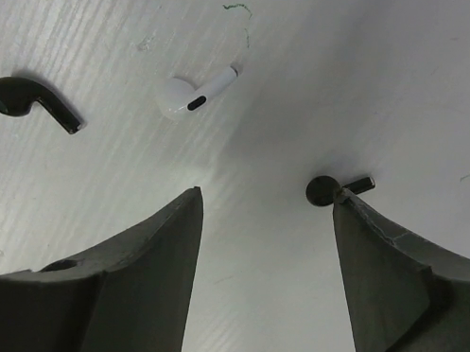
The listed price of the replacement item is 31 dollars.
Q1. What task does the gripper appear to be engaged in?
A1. The gripper appears to be positioned to pick up one of the small items lying on the surface.

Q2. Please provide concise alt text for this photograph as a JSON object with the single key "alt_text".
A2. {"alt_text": "Small earbuds scattered on a pale surface, with two dark gripper fingers at the lower edge"}

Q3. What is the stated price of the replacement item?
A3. 31 dollars

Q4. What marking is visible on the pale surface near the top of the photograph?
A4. There is a thin, squiggly green mark on the surface.

Q5. Say which of the white earbud at (192,96) and the black earbud at (30,102) is closer to the gripper's fingertips.
A5. the white earbud

